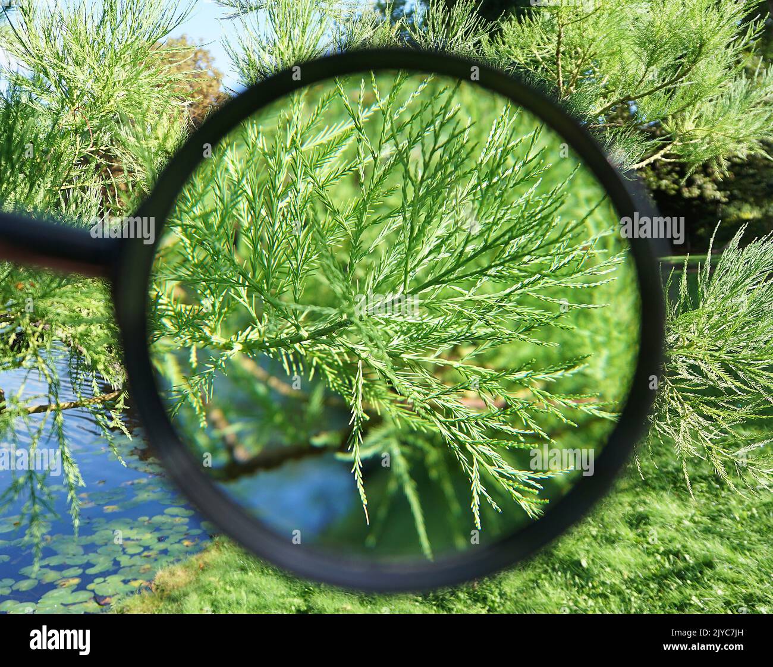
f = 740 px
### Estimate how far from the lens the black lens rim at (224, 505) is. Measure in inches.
4.7 inches

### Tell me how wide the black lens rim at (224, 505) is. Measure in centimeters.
8.2 centimeters

